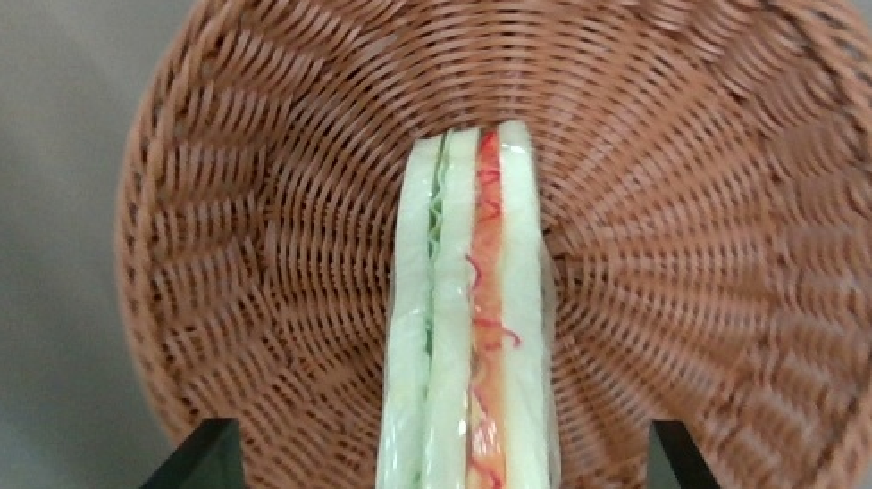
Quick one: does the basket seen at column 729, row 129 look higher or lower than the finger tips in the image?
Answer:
higher
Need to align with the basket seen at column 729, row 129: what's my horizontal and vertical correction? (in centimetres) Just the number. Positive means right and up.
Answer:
+10.3, +6.5
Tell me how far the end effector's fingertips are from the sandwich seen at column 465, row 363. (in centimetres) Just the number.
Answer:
4.6
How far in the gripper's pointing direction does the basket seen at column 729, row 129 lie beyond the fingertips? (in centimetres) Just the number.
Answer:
12.3
